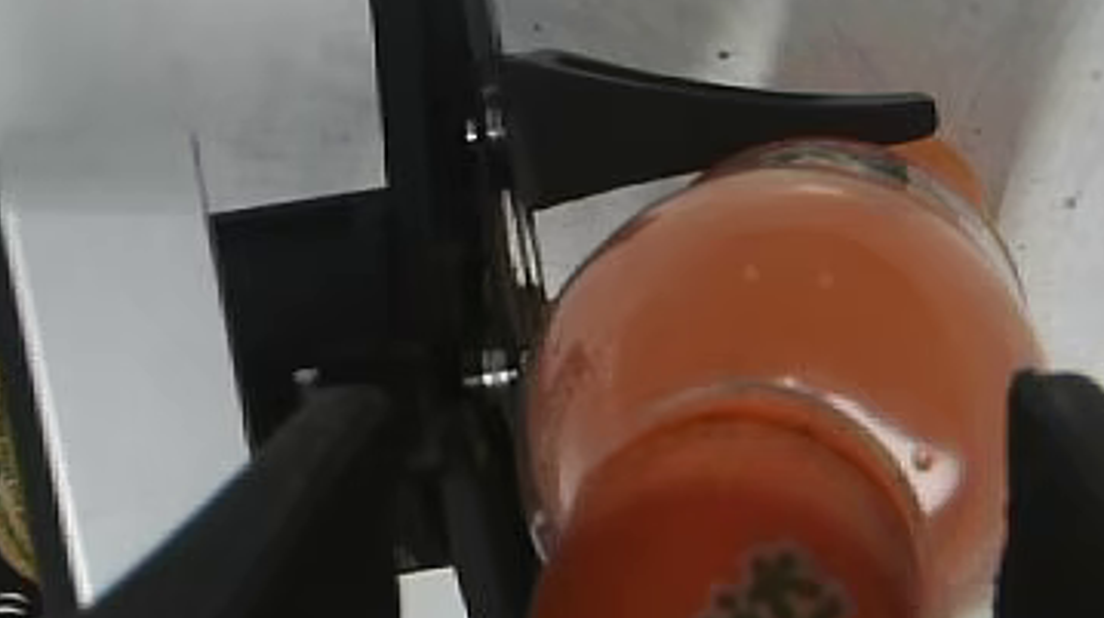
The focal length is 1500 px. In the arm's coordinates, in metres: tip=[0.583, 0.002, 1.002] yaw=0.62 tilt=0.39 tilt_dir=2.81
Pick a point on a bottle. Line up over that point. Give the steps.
Bottle: pixel (776, 370)
Spot straight below the gripper: (702, 500)
Gap right in the image ≈ 0.003 m
Gap up in the image ≈ 0.005 m
Image right, in the arm's axes = (cos(yaw), sin(yaw)) = (cos(0.62), sin(0.62)) = (0.814, 0.581)
Image up, in the arm's axes = (-sin(yaw), cos(yaw)) = (-0.581, 0.814)
Move = gap right × image right + gap up × image up = 0.003 × (0.814, 0.581) + 0.005 × (-0.581, 0.814) = (0.000, 0.006) m
New position = tip + move = (0.583, 0.002) + (0.000, 0.006) = (0.583, 0.008) m
Distance to move = √(0.000² + 0.006²) = 0.006 m
Lined up already (within 0.02 m)? 0.006 < 0.02, so yes
